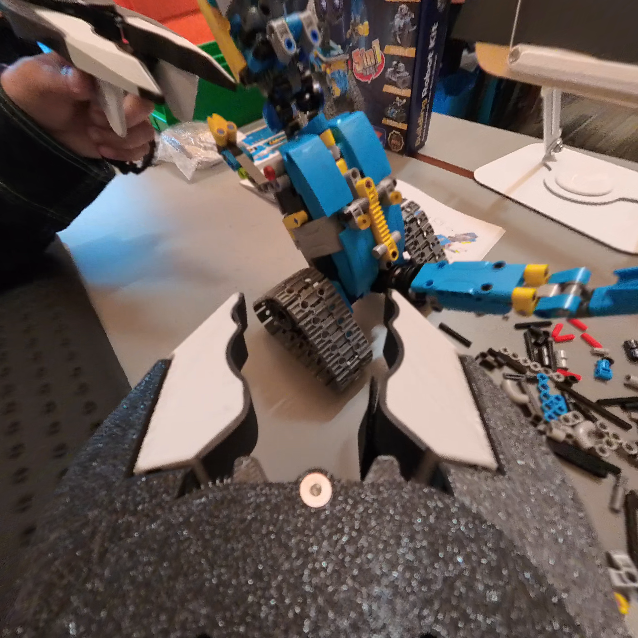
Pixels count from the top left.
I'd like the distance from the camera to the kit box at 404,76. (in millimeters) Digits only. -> 366
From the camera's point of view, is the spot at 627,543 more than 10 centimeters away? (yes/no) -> yes
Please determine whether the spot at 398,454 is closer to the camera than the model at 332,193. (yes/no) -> yes
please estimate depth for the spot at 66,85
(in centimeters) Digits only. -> 21.1
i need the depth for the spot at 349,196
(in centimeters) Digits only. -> 16.4
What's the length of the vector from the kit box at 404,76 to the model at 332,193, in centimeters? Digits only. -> 34.8
